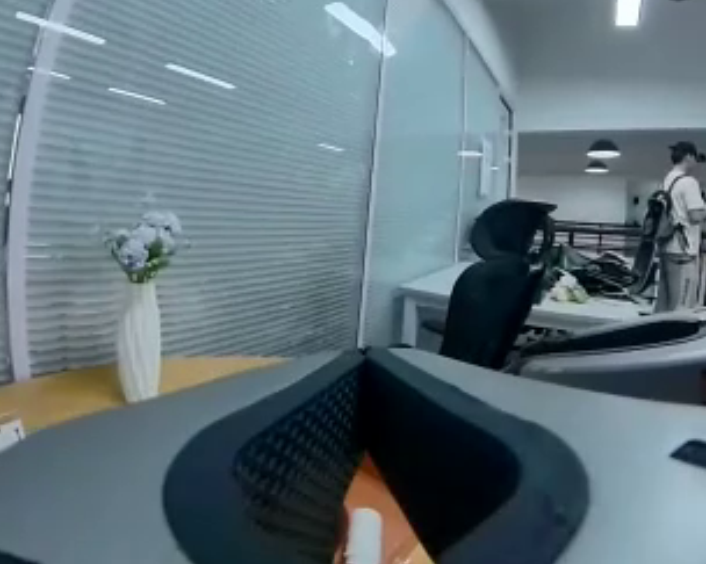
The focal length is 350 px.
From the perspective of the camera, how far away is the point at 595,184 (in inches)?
165.02

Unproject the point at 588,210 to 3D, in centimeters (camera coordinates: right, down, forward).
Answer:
(336.2, -84.9, 434.0)

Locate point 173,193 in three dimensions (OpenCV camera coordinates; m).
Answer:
(-0.409, -0.180, 0.730)

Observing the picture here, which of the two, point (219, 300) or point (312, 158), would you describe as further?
point (312, 158)

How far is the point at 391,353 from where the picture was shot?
118 mm

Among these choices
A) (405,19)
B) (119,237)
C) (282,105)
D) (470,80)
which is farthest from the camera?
(470,80)

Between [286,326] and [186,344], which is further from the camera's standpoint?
[286,326]

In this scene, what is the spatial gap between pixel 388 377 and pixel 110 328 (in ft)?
2.556

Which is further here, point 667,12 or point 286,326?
point 667,12

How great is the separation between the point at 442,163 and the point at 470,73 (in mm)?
958

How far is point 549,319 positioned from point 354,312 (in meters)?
0.780

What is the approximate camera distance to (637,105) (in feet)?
10.191

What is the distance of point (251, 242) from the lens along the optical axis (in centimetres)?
94.7

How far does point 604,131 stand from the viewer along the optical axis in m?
3.379

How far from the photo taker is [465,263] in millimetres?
2444

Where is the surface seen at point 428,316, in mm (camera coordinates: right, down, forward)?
(347, 169, 1652)

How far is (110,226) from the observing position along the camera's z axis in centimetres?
63.7

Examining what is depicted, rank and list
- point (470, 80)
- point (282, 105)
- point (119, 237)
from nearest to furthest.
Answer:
1. point (119, 237)
2. point (282, 105)
3. point (470, 80)

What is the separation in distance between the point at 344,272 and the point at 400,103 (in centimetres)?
81.1

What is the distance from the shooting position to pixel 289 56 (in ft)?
2.872

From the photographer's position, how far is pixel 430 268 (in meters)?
2.005

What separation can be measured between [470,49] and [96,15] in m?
2.520

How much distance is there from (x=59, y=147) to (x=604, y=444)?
786 mm
